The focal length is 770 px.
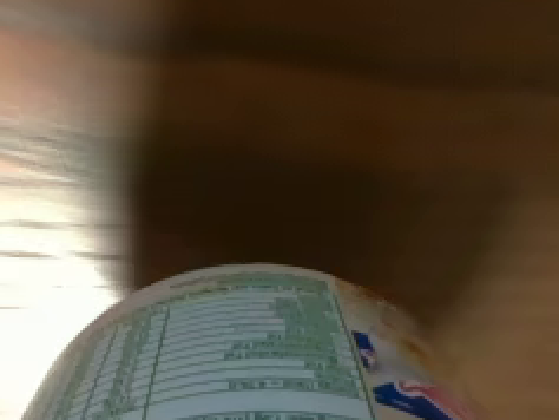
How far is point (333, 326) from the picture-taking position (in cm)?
9.1

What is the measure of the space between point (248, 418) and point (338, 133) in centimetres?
6.7

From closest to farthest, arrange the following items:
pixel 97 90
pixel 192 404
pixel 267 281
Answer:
pixel 192 404 < pixel 267 281 < pixel 97 90

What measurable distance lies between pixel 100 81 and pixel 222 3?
0.023 metres

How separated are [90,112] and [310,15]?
3.8cm

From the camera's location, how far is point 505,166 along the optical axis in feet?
0.435

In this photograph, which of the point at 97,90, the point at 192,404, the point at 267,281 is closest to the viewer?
the point at 192,404

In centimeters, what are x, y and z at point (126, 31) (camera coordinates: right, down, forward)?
(-2.4, -2.7, 12.0)

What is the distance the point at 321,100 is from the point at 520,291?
0.051 m

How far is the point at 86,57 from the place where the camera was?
0.121 m

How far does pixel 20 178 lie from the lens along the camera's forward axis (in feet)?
0.418

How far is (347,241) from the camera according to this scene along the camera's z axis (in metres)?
0.136

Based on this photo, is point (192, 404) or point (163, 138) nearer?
point (192, 404)

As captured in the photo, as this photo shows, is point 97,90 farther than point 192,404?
Yes

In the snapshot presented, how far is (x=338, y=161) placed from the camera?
0.427ft

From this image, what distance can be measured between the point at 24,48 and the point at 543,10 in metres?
0.080

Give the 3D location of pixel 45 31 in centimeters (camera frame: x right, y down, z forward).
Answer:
(-3.6, -2.7, 11.9)

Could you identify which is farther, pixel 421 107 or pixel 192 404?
pixel 421 107

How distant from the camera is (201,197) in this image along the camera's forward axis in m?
0.131

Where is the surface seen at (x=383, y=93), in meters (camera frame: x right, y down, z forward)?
(0.016, -0.018, 0.127)

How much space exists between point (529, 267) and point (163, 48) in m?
0.074

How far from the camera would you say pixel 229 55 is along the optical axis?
123 millimetres

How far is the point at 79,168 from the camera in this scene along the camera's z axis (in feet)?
0.418
